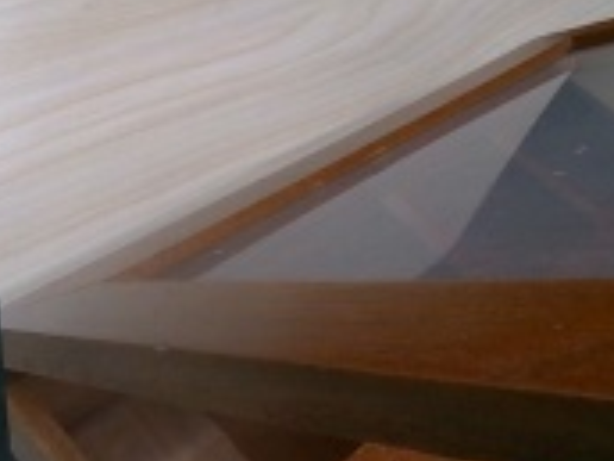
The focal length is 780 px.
Of pixel (41, 162) and pixel (455, 37), nearest the camera position is pixel (41, 162).
Between pixel (212, 87) and pixel (119, 377), the greater distance from the camera belongs to pixel (212, 87).
The camera depth at pixel (37, 344) is 14.8 centimetres.
Pixel (44, 105) appears at a camera distance of 28.9 centimetres.
The z-distance from the camera to pixel (76, 66) is 31.0 centimetres.
The distance separating pixel (455, 37) and pixel (37, 344) is roughly 34.0 centimetres.
The real-world distance between pixel (76, 66) and pixel (44, 105) is approximately 2.9 centimetres.
